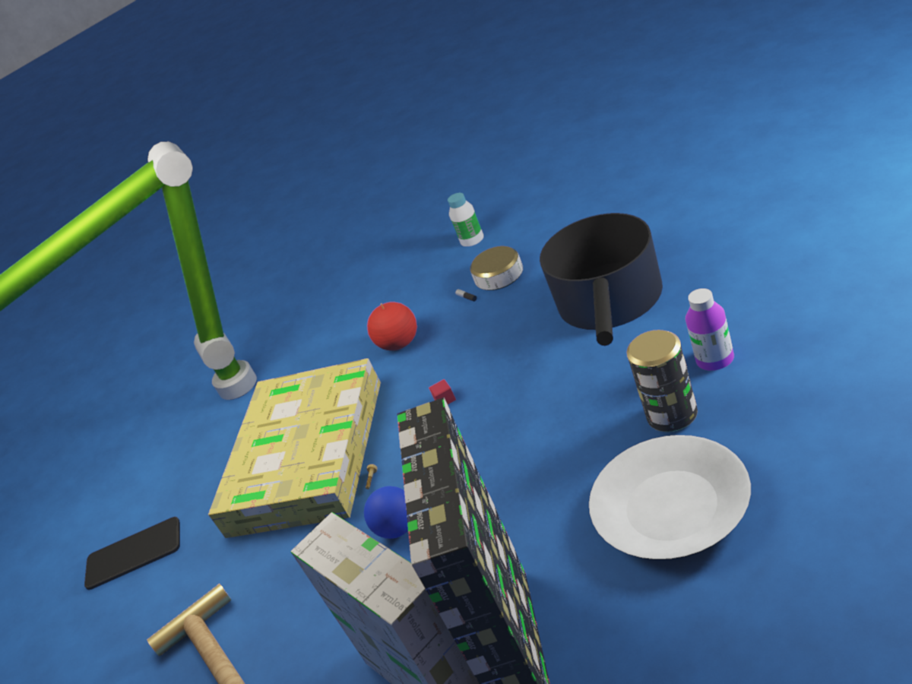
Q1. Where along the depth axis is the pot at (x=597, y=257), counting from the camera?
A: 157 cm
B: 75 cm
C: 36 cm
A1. A

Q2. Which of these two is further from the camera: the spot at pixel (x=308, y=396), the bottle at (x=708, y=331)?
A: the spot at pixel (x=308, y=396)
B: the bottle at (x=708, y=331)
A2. A

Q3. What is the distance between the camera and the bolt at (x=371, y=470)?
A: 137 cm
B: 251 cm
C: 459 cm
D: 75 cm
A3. A

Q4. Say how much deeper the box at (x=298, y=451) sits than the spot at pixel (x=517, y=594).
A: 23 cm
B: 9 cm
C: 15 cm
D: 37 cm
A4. D

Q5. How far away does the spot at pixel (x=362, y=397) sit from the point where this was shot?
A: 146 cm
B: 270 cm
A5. A

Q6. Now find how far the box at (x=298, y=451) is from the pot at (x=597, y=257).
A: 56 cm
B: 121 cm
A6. A

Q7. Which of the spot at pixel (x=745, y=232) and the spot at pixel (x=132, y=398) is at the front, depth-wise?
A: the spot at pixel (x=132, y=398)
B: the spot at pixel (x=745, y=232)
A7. B

